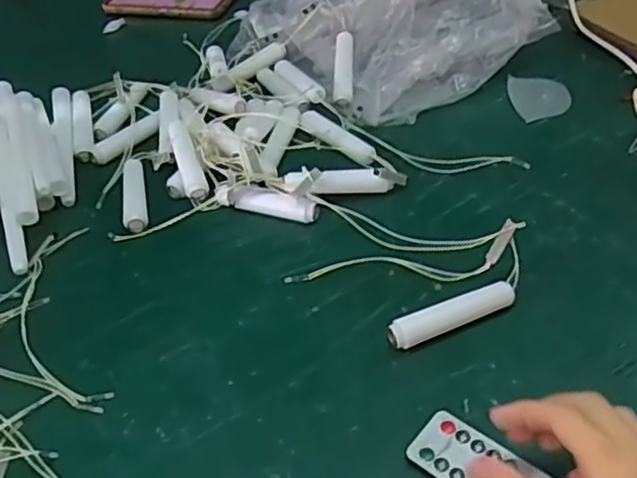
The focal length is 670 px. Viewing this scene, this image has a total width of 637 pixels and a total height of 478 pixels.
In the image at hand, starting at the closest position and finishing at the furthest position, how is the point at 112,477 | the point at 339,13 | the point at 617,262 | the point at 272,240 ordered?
the point at 112,477 < the point at 617,262 < the point at 272,240 < the point at 339,13

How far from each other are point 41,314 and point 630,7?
70.2 cm

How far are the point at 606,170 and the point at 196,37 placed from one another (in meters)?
0.502

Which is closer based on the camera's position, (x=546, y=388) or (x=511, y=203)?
(x=546, y=388)

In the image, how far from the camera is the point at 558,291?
0.465m

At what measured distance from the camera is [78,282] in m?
0.527

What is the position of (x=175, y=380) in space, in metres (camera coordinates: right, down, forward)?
(-0.095, 0.094, 0.446)

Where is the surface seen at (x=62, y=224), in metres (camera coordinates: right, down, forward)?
(-0.219, -0.013, 0.574)

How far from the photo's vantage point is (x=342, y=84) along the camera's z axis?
68.4 centimetres

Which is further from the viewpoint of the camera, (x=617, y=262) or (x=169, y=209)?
(x=169, y=209)

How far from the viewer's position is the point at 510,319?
453 millimetres

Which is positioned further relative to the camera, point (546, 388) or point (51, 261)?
point (51, 261)

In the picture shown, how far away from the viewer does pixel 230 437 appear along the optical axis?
1.347 feet

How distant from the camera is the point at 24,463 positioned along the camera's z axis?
412mm

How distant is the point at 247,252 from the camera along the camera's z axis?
53.1 centimetres

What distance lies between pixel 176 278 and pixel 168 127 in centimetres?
16.6

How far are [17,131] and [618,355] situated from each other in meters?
0.533

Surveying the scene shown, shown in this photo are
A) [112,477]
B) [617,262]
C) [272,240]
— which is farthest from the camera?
[272,240]

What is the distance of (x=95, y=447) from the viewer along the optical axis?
0.416 meters

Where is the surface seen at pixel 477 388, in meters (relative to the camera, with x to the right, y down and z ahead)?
(0.099, 0.093, 0.418)

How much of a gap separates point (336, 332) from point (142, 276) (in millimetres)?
165

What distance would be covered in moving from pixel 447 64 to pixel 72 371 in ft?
1.470

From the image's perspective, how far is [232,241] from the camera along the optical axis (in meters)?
0.542
